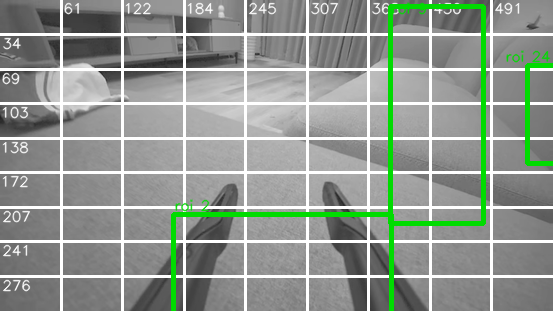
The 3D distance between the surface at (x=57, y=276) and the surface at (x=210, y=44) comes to nine feet.
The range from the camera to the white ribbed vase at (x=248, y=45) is ten feet.
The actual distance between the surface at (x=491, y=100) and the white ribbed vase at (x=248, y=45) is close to nine feet.
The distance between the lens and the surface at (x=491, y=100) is three feet.
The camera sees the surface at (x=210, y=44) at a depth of eight feet.
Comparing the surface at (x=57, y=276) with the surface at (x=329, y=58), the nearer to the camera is the surface at (x=57, y=276).
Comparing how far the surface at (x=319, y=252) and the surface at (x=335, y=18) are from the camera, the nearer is the surface at (x=319, y=252).
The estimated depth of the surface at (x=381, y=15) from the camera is nine feet.
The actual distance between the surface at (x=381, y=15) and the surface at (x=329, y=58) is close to three feet.
